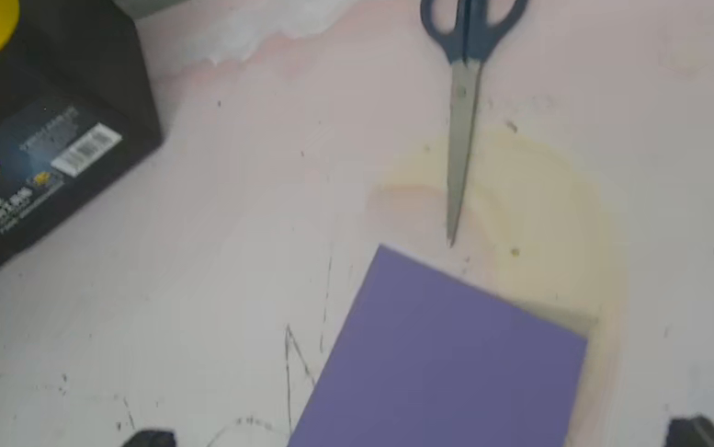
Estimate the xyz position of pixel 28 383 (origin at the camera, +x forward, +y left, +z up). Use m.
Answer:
(0.431, 0.203, -0.088)

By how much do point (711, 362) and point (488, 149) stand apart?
0.452 feet

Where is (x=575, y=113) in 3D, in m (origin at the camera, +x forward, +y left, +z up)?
(0.307, -0.114, 0.054)

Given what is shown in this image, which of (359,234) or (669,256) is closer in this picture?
(669,256)

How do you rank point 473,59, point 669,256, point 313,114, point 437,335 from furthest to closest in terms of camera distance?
1. point 313,114
2. point 473,59
3. point 437,335
4. point 669,256

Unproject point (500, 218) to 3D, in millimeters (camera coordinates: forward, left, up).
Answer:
(310, -73, 4)

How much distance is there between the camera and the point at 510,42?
33.9 centimetres

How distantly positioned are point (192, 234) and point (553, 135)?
231mm

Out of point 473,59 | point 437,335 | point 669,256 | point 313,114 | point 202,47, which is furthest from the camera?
point 202,47

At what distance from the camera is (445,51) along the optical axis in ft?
1.16

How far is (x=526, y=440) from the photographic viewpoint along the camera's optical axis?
0.27 metres

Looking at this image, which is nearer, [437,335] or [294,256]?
[437,335]

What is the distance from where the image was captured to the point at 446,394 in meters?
0.30

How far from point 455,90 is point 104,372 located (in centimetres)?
26.0

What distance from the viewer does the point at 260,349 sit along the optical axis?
0.35 m

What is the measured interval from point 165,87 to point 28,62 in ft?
0.44

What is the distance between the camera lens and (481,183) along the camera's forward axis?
0.32 meters

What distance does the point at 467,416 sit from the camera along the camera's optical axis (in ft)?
0.95

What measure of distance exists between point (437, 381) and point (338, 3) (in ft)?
0.80

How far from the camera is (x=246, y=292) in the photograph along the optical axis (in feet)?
1.22

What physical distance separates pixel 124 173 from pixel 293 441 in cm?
22.5

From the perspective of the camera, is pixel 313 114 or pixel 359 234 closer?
pixel 359 234

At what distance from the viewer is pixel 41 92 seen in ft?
1.20
